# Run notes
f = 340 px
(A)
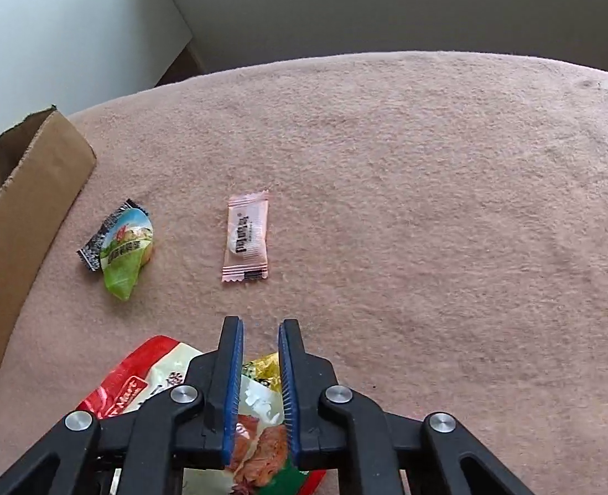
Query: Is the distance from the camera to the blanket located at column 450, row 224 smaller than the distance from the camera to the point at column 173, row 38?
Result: yes
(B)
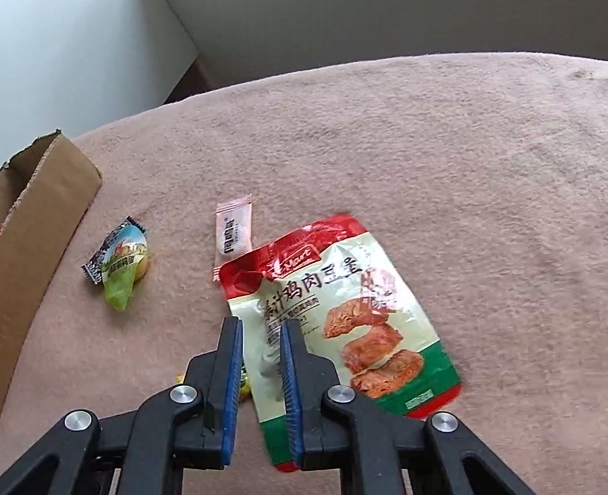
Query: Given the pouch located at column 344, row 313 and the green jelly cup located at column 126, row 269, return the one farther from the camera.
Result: the green jelly cup
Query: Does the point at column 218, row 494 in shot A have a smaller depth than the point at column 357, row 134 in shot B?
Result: yes
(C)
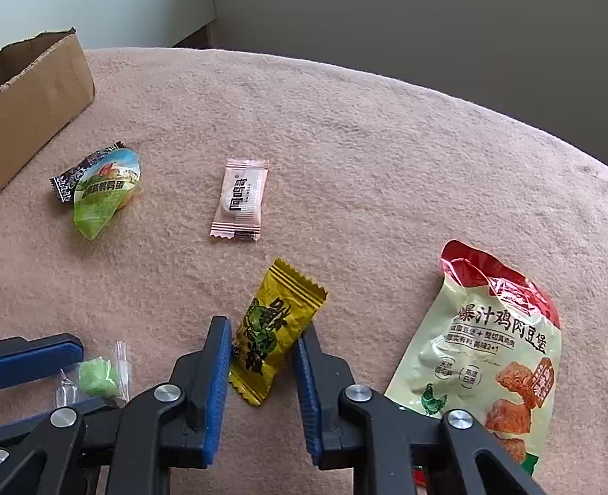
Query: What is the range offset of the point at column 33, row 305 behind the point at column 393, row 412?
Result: roughly 4.7 cm
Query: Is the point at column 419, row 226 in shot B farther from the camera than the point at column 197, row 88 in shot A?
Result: no
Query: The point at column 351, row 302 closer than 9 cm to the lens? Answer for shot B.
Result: no
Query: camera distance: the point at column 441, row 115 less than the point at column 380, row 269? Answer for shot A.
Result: no
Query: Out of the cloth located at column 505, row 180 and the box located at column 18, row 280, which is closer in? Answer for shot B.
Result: the cloth
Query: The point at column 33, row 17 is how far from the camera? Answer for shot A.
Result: roughly 29.0 cm
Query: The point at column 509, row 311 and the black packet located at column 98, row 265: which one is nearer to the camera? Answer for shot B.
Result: the point at column 509, row 311
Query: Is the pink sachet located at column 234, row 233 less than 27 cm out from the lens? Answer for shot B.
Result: yes
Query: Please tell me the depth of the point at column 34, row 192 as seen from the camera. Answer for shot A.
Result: roughly 18.5 cm
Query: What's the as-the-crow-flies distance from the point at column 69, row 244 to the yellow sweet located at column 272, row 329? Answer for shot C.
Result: roughly 11.6 cm
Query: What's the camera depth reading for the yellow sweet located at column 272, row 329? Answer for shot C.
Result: roughly 11.1 cm
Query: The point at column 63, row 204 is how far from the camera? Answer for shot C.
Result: roughly 15.7 cm
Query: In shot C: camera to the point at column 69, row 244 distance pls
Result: roughly 14.3 cm
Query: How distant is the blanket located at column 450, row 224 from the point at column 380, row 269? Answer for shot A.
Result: roughly 3.8 cm
